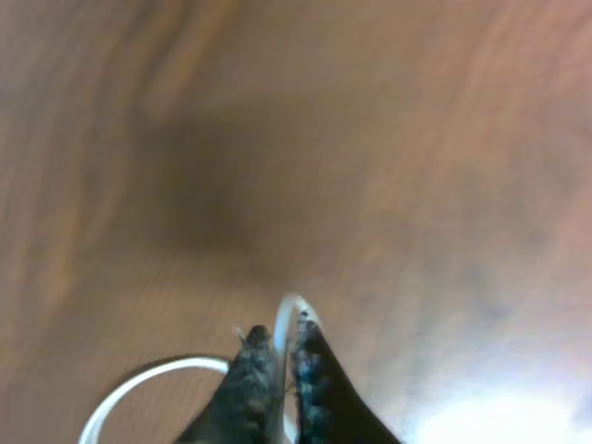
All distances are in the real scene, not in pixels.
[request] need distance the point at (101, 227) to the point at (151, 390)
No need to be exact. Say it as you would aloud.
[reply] eighty-three millimetres
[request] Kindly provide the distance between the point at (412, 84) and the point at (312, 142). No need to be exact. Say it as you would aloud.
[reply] fifty-three millimetres
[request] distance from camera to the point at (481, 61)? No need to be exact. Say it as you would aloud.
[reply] one hundred eighty-six millimetres
